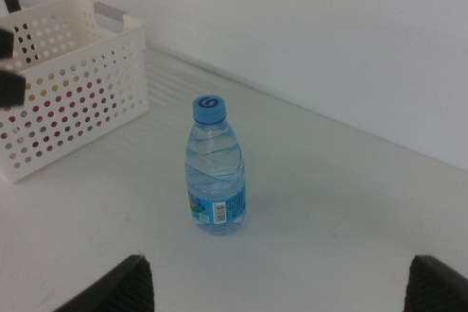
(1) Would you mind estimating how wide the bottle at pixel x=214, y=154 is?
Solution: 6.0 centimetres
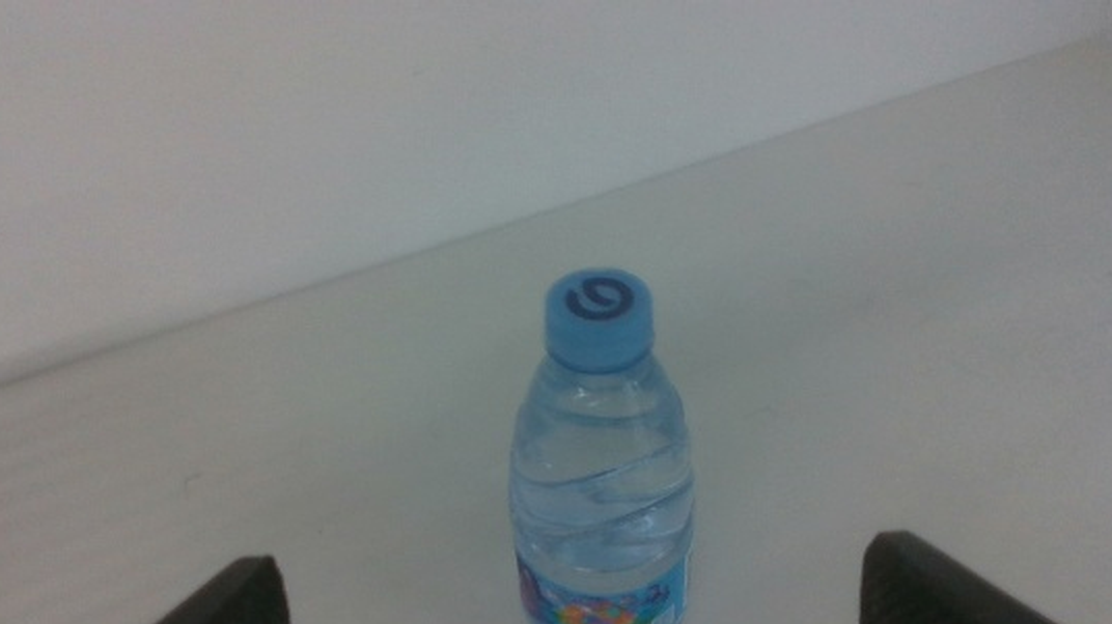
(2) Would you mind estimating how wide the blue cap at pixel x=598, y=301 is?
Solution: 3.1 centimetres
